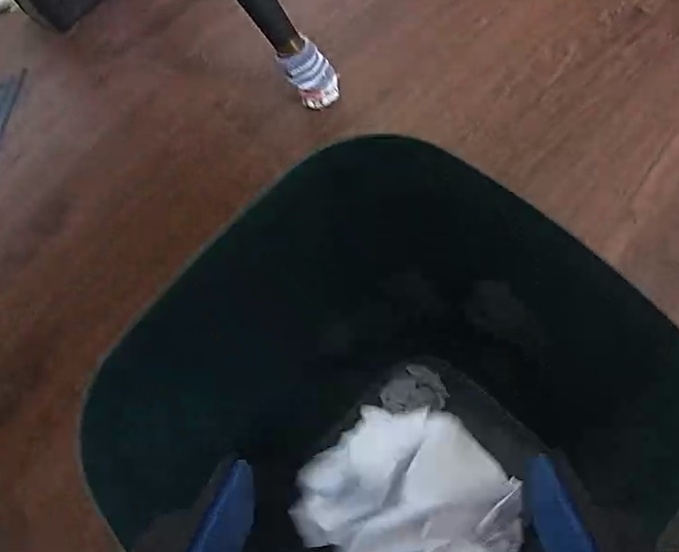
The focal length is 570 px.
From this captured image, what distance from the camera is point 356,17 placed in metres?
0.72

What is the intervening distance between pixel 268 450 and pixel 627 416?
10.61 inches

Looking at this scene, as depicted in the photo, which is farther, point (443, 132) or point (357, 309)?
point (443, 132)

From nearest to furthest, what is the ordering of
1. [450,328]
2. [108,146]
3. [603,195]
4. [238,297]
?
[238,297] < [450,328] < [603,195] < [108,146]

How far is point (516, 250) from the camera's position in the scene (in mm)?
256

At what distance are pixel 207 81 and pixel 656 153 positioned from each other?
56.6cm

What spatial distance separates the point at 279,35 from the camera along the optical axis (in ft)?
1.83

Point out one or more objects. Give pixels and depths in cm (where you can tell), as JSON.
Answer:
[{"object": "smaller grey wad", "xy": [415, 387], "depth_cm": 45.2}, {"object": "dark green trash bin", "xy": [245, 281], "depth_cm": 28.3}, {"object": "crumpled white paper", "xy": [415, 534]}]

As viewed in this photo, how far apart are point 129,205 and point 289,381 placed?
38.3 centimetres

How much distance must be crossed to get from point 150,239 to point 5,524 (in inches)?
14.92

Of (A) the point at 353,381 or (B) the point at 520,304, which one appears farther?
(A) the point at 353,381

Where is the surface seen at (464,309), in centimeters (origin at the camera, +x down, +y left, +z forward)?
(2.2, -8.3, 37.0)

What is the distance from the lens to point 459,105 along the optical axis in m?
0.61

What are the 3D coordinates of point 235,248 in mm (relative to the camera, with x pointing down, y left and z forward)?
(-13, 48, 261)

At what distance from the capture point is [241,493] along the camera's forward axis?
0.10m

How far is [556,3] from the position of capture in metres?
0.66

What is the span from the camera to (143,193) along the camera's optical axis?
661mm

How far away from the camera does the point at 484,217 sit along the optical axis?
257mm
